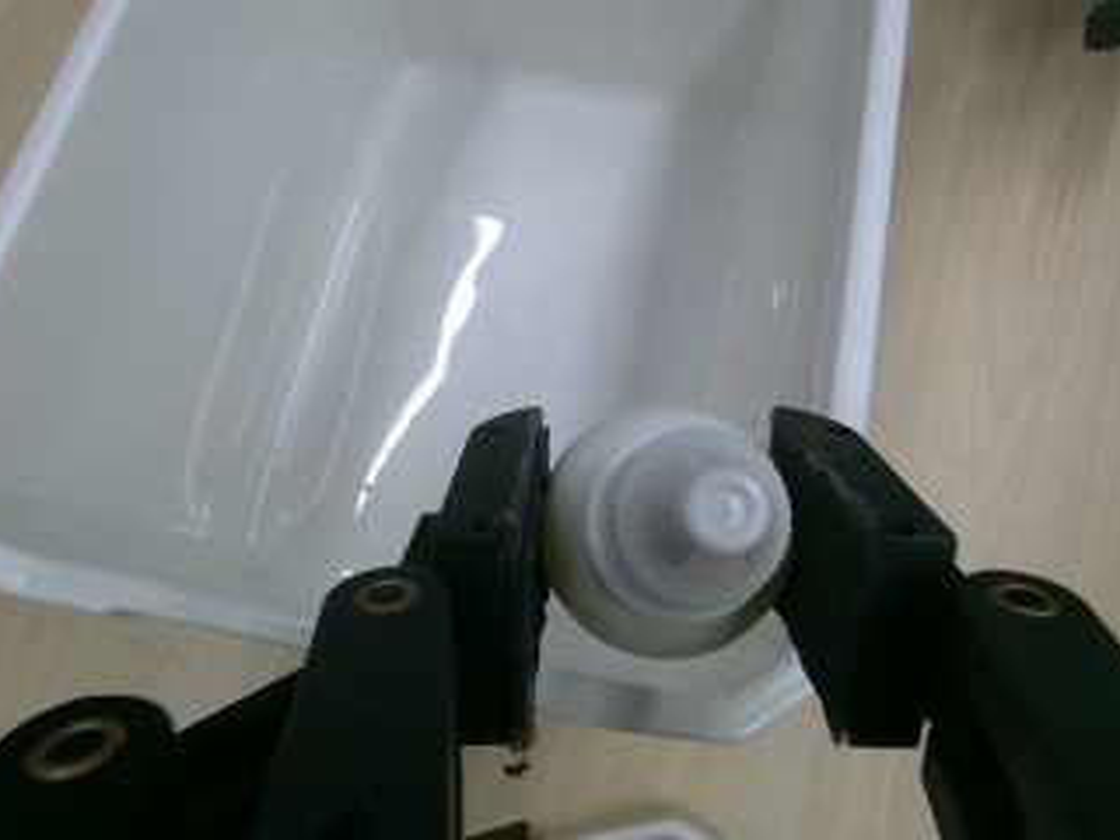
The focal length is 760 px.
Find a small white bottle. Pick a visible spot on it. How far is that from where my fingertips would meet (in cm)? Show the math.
Where the fingertips would meet: pixel (660, 464), depth ~ 11.2 cm
Small white bottle: pixel (666, 547), depth ~ 8.1 cm
Forward = object depth - fingertip depth = 8.1 - 11.2 = -3.1 cm
Right of the fingertips ~ -0.2 cm
Down from the fingertips ~ 0.7 cm
Distance = sqrt(forward**2 + right**2 + down**2) = sqrt((-3.1)**2 + (-0.2)**2 + 0.7**2) = 3.2 cm
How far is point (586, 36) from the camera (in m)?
0.288
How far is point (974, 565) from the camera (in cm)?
25.9
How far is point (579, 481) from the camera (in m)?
0.088
